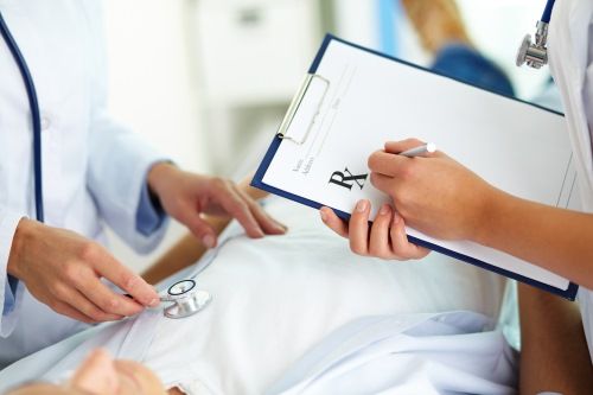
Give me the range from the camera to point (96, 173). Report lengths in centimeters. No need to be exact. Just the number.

134

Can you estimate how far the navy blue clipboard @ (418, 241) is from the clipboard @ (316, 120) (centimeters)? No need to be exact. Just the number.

17

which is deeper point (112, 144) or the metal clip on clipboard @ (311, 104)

point (112, 144)

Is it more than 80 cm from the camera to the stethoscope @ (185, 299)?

Yes.

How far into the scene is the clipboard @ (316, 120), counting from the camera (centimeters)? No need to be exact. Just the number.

108

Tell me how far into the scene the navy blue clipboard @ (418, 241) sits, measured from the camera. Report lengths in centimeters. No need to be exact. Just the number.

100

